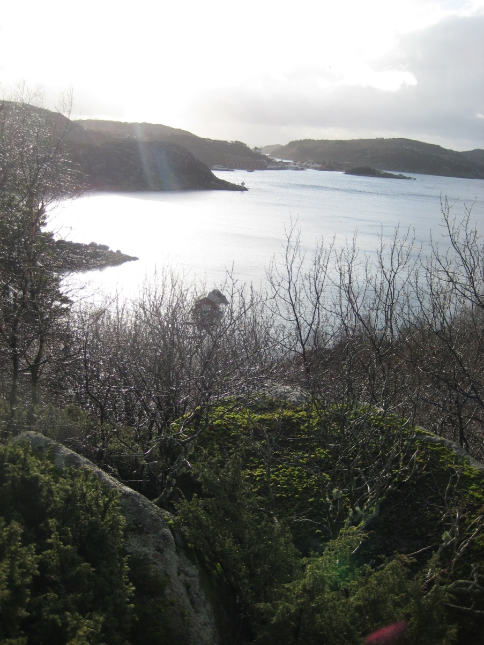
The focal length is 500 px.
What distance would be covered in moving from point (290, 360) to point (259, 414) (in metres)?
6.19

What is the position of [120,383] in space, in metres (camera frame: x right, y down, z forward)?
(-1.93, 0.97, 7.96)

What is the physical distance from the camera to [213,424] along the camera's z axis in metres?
6.64

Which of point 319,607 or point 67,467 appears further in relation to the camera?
point 67,467

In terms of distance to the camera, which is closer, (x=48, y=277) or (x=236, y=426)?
(x=236, y=426)

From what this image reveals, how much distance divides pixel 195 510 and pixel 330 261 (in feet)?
112

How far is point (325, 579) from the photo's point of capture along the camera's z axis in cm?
301

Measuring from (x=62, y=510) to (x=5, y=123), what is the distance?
10.4 m

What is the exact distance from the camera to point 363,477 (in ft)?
15.6

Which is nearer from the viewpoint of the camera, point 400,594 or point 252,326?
point 400,594

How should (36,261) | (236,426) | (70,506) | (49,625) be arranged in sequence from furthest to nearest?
(36,261), (236,426), (70,506), (49,625)

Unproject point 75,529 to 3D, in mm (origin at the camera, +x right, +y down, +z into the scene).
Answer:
(-1018, 1269, 3059)

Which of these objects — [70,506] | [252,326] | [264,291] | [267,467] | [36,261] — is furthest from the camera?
[264,291]

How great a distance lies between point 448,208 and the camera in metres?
10.3

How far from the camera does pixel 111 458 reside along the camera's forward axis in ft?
20.6

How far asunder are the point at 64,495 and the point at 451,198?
249ft

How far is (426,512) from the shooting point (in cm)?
475

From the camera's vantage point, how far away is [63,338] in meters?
10.8

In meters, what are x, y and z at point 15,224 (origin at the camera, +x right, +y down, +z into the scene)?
(-4.60, -2.00, 10.14)

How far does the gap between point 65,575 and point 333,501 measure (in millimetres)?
2988

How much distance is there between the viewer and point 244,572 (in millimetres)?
3459

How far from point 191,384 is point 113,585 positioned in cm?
443

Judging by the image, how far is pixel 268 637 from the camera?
300 cm
